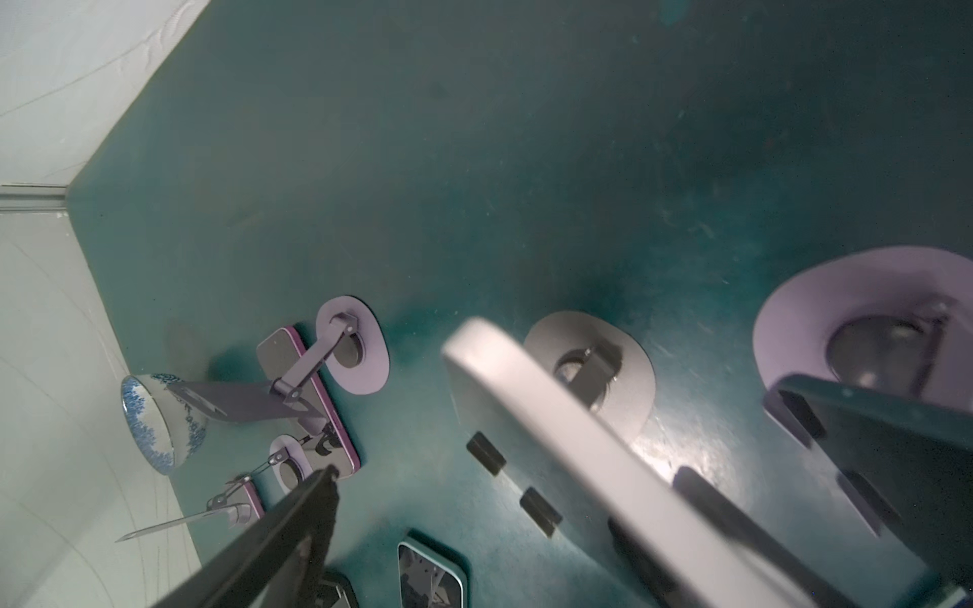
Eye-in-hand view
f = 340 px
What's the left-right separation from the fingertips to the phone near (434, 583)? It's 5.9 cm left.
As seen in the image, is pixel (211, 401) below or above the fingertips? In the image, pixel (211, 401) is above the fingertips.
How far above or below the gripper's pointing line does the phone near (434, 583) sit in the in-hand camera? Approximately 26.6 cm down.
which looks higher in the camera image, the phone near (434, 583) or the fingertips The fingertips are higher in the camera image.
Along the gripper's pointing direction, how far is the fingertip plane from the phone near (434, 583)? About 10.4 cm, forward only.
